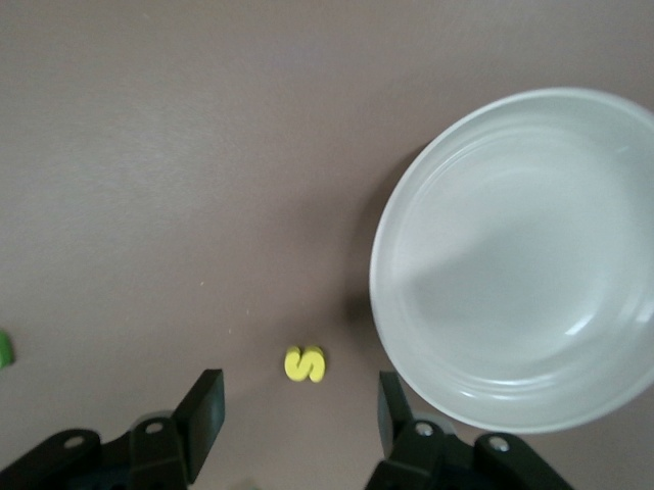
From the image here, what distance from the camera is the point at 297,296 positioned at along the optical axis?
0.794ft

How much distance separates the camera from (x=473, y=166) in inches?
8.95

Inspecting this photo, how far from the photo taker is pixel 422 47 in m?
0.223

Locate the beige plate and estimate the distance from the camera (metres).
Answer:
(521, 256), 0.240 metres

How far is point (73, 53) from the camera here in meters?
0.215

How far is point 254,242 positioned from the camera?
23.6 cm

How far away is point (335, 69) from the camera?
0.223m

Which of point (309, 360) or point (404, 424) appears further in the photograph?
point (309, 360)

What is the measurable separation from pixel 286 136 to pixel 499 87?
127 millimetres

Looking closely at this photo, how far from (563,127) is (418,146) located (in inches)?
3.17

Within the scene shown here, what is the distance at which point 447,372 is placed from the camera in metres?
0.244

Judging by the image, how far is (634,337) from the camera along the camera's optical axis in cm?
24.6

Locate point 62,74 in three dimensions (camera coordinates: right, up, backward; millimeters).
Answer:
(-147, 96, -216)

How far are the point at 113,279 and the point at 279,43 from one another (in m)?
0.168

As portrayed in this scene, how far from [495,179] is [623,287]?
110mm

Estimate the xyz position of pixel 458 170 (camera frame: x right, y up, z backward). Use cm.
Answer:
(7.4, 4.4, -22.7)

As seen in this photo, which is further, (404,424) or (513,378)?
(513,378)

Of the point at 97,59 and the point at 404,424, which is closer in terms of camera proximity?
the point at 404,424
